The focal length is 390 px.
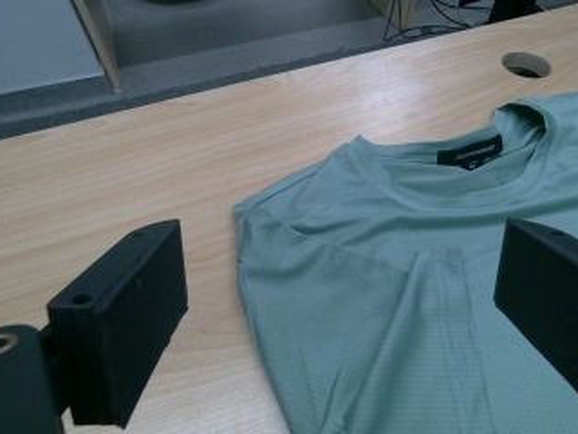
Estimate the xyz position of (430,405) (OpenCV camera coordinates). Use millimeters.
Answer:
(75, 100, 204)

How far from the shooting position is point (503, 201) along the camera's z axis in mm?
286

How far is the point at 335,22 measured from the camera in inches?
63.86

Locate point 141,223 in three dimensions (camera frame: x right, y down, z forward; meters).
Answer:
(-0.107, 0.005, 0.289)

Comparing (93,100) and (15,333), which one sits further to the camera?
(93,100)

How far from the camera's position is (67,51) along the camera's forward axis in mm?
1236

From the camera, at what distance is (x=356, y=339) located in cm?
22.6

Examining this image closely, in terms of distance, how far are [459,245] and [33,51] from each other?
1397 mm

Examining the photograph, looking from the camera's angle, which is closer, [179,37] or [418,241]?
[418,241]

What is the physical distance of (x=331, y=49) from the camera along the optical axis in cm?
149.7

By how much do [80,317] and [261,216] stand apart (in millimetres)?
199

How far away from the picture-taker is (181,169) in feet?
1.057

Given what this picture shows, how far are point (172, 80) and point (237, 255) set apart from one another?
4.286 feet

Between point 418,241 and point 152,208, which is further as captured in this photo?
point 152,208

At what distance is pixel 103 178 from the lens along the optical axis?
31.8cm

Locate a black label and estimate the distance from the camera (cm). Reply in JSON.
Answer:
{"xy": [470, 150], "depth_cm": 29.8}

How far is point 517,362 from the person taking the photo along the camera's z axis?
0.218 meters

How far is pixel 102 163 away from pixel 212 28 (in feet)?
4.880
